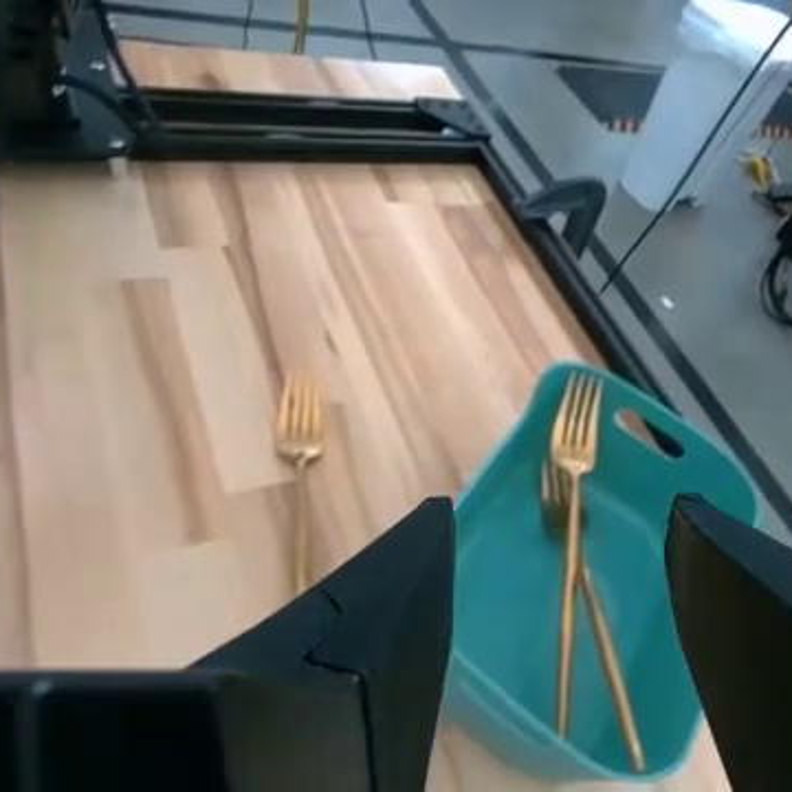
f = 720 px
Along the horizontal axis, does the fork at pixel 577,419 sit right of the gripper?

yes

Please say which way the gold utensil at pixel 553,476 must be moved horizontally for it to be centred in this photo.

left

